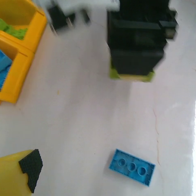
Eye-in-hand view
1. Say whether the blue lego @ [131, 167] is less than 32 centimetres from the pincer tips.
Yes
